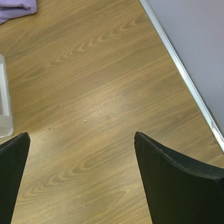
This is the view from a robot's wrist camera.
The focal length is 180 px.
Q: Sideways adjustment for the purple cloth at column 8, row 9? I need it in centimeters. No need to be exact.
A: Approximately 16 cm to the left.
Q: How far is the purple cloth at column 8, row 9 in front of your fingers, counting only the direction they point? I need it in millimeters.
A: Looks like 321 mm.
